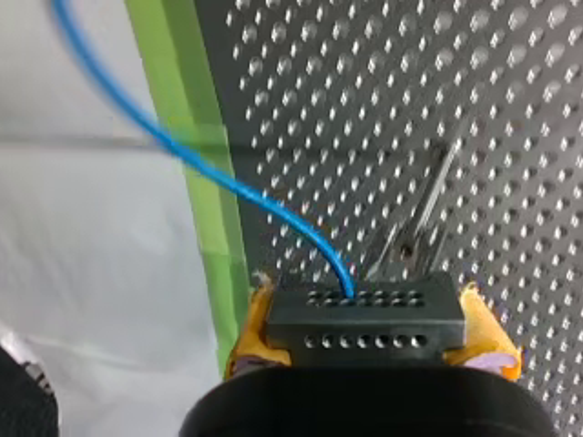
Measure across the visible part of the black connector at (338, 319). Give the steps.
Physical size ≈ 4.0 cm
Opposite edges: (268, 320), (463, 318)
Size in pixels = √((463 - 268)² + (320 - 318)²) = 195 px
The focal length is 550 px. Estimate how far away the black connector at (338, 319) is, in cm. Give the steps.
Depth = focal length × physical size / size in pixels = 550 × 4.0 / 195 = 11.3 cm
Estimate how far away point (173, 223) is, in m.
0.44
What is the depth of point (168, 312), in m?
0.50
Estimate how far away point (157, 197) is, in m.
0.43
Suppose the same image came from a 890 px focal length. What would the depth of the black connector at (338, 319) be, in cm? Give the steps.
Depth = focal length × physical size / size in pixels = 890 × 4.0 / 195 = 18.3 cm
